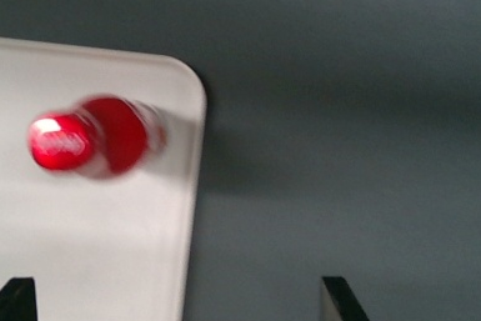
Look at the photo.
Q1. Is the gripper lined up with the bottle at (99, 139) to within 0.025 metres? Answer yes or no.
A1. no

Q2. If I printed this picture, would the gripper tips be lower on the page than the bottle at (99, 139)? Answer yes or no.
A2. Yes.

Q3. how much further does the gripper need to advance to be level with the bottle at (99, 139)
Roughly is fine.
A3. Depth-wise, along the approach, the bottle at (99, 139) lies in front of the fingers by 0.08 metres.

